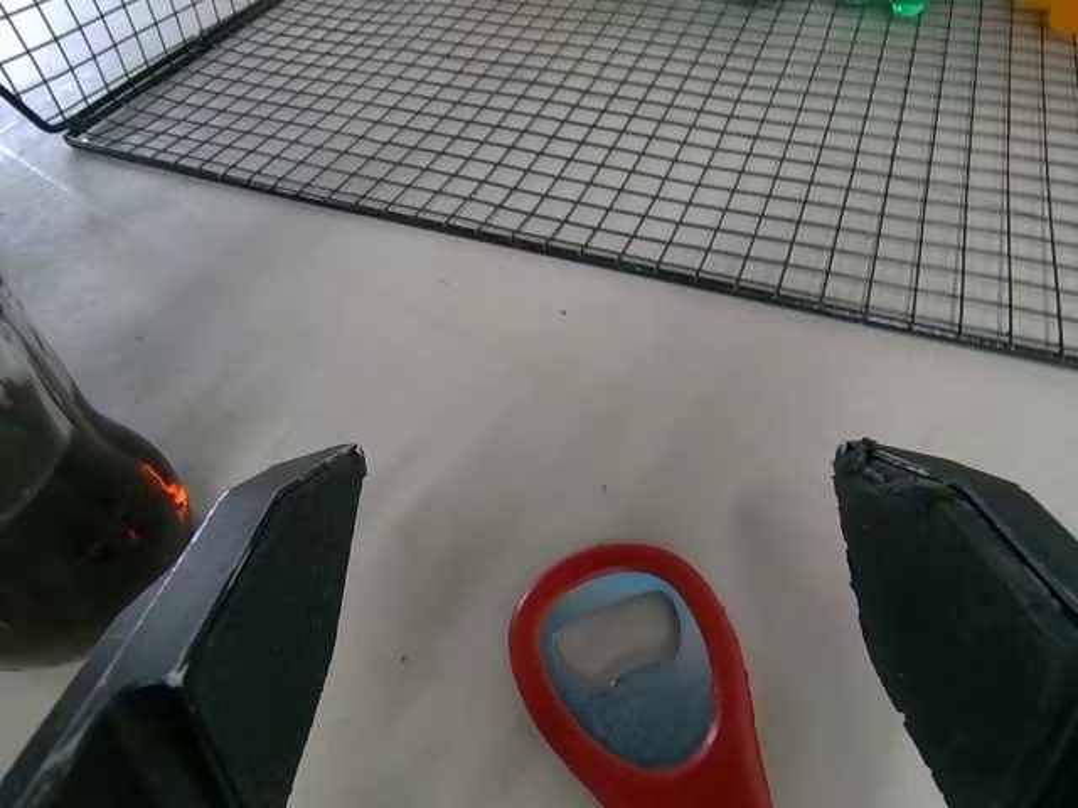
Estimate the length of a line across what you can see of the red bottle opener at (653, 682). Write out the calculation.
Real size: about 3.8 cm
Edges: (528, 706), (743, 665)
Size in the image = sqrt((743 - 528)^2 + (706 - 665)^2) = 219 px
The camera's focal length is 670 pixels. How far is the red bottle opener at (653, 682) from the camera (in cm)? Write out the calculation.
Distance = focal length * real size / size in the image = 670 * 3.8 / 219 = 11.6 cm
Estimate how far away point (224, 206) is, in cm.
23.6
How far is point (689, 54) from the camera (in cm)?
28.6
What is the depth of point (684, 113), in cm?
25.5
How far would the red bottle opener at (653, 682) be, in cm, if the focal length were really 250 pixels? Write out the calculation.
Distance = focal length * real size / size in the image = 250 * 3.8 / 219 = 4.3 cm
